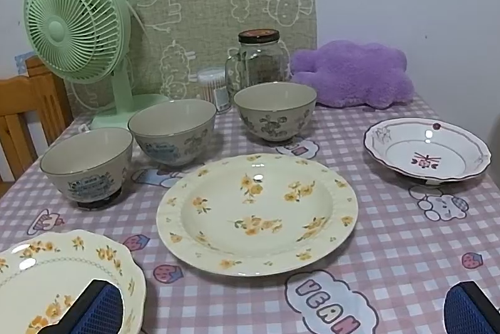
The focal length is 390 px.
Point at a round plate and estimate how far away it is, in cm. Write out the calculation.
Position in the image: (250, 215)
Endpoints: (157, 215), (357, 215)
Size in pixels = 357 - 157 = 200 px
Real size ≈ 20.1 cm
Depth = focal length * real size / size in pixels = 390 * 20.1 / 200 = 39.2 cm
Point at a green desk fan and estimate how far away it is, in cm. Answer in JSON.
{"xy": [76, 11], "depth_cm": 46.6}
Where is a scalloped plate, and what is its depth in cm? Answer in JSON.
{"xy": [427, 150], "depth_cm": 53.0}
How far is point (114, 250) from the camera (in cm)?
33.4
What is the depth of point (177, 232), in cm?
35.6
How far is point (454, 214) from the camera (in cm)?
41.1
